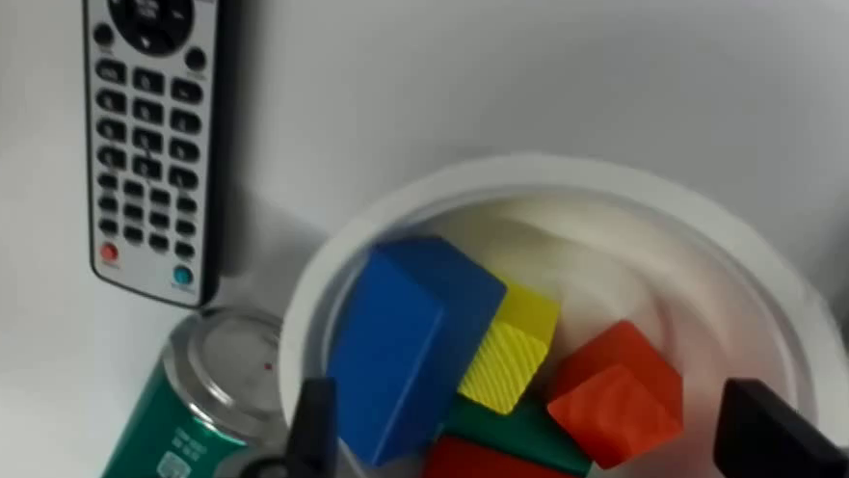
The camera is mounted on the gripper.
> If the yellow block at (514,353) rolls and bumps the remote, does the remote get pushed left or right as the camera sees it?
left
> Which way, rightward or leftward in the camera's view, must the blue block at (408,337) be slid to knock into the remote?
leftward
